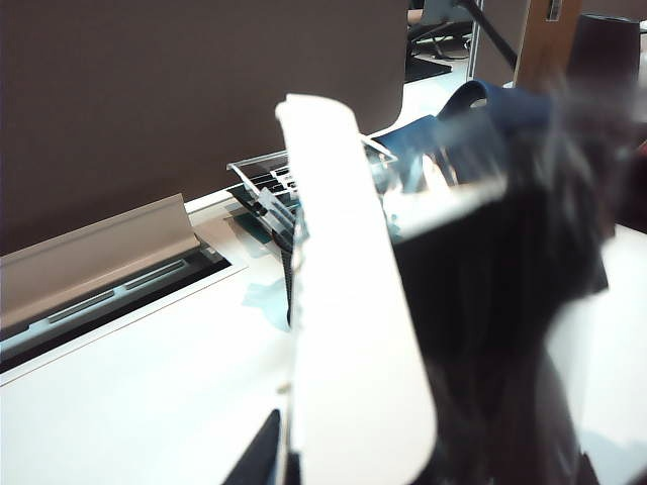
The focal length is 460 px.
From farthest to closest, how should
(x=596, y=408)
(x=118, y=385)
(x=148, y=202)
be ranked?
1. (x=148, y=202)
2. (x=118, y=385)
3. (x=596, y=408)

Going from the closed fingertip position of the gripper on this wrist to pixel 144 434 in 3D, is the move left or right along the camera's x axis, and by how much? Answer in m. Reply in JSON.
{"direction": "left", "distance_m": 0.130}

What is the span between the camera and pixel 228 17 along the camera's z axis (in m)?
0.525

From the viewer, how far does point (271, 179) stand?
0.526 metres

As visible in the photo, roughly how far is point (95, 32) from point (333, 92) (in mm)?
319

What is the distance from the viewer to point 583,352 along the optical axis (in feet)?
1.265

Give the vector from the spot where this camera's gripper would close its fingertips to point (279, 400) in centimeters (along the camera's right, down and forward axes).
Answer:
(-3.2, 8.5, 26.5)

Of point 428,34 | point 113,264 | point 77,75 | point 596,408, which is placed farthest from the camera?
point 428,34

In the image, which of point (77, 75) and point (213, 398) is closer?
point (213, 398)

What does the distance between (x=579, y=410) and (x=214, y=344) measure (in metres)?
0.300

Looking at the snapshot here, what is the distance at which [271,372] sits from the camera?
0.384 meters

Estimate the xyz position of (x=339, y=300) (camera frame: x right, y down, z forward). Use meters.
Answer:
(0.001, 0.010, 0.081)

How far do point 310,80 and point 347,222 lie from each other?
0.580 metres

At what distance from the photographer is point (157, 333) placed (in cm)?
42.8

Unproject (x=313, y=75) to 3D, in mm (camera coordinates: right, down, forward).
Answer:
(-25, -232, 632)

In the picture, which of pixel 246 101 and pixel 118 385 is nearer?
pixel 118 385

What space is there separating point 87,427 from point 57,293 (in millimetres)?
195

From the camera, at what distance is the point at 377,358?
72 millimetres

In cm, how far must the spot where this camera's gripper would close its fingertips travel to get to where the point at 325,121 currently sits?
7.9

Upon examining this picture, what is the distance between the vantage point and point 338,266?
0.087 meters

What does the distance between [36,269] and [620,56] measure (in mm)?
848

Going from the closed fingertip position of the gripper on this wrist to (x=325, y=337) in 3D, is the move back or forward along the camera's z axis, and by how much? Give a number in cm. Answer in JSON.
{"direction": "back", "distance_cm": 2.0}

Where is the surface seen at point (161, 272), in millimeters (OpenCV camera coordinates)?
(-189, 32, 508)

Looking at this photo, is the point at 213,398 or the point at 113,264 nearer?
the point at 213,398

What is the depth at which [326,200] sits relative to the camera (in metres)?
0.102

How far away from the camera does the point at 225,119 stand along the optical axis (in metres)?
0.576

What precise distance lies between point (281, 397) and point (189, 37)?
0.393 m
